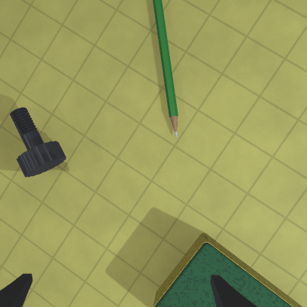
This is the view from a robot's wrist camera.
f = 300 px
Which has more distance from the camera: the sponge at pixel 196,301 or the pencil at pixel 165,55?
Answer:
The pencil.
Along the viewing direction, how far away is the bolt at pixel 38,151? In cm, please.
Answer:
24.0 cm.
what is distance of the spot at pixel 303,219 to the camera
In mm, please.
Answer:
253 mm.
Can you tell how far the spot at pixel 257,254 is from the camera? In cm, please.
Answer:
25.6 cm.
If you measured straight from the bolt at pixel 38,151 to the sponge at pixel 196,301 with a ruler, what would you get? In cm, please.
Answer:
17.0 cm.
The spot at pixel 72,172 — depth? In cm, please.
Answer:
27.4 cm.
